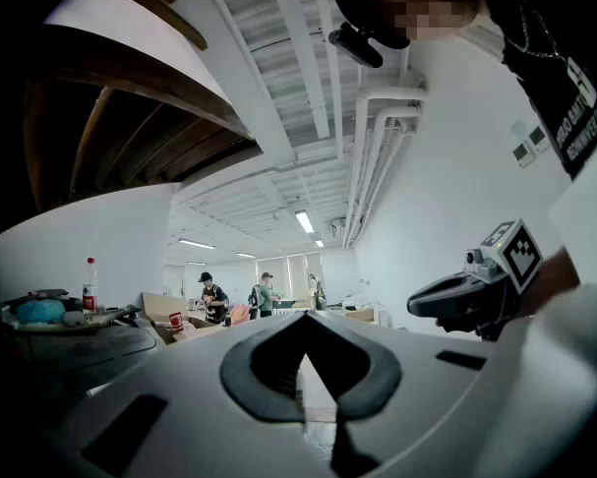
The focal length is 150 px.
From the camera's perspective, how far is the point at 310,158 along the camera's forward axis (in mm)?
1450

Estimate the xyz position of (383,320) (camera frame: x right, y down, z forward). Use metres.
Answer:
(1.483, 1.439, 2.192)

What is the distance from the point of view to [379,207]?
245.0 centimetres

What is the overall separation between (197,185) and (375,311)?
11.650 feet

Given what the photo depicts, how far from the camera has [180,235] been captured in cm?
355.6

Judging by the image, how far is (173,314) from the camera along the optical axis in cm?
95.8

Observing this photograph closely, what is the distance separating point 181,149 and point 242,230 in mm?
3128

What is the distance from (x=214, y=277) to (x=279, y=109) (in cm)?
626.5

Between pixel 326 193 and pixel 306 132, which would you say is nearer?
pixel 306 132

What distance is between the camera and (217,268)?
18.744ft

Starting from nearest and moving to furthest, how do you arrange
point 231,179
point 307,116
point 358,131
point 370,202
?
point 358,131 < point 307,116 < point 231,179 < point 370,202

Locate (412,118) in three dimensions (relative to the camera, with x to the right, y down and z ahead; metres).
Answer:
(0.999, -1.078, 0.884)

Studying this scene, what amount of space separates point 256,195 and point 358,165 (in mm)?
1666

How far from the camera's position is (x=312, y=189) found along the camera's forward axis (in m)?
2.419

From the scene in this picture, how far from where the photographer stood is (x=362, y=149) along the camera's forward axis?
1.183 meters

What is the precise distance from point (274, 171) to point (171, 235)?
3.908 m

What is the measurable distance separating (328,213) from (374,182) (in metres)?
1.644

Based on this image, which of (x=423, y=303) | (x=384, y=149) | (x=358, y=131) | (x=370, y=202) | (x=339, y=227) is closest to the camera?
(x=423, y=303)

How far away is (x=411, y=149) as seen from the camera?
1091 millimetres

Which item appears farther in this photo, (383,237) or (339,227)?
(339,227)

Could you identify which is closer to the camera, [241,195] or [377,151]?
[377,151]

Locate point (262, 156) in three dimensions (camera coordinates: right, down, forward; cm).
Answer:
(-36.2, -80.9, 133.5)

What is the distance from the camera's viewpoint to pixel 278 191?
238.3 centimetres
